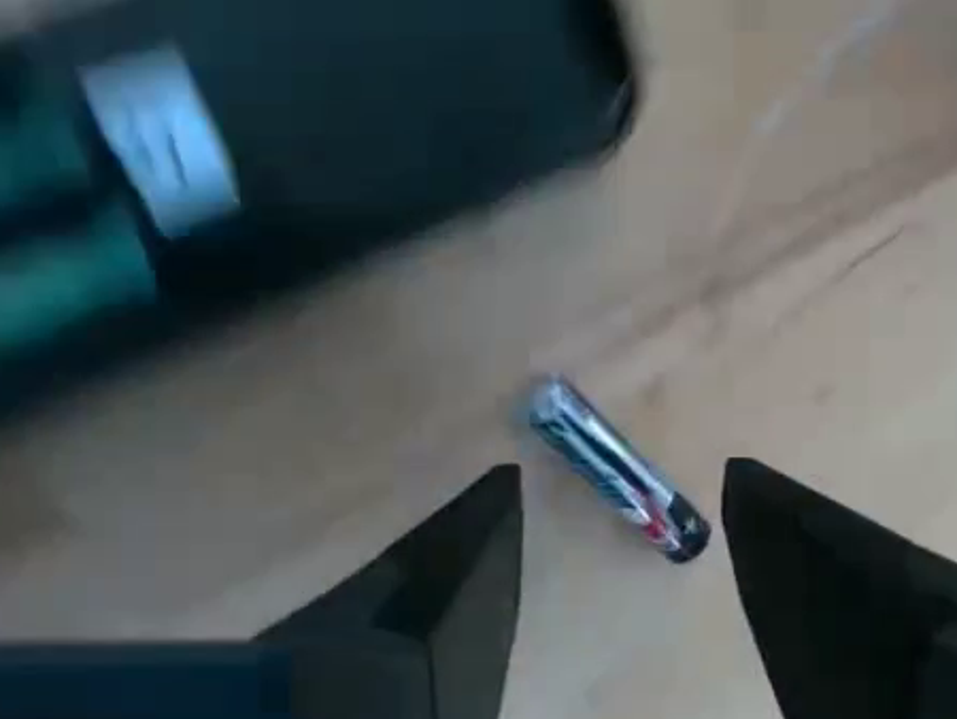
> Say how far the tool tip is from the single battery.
0.7 cm
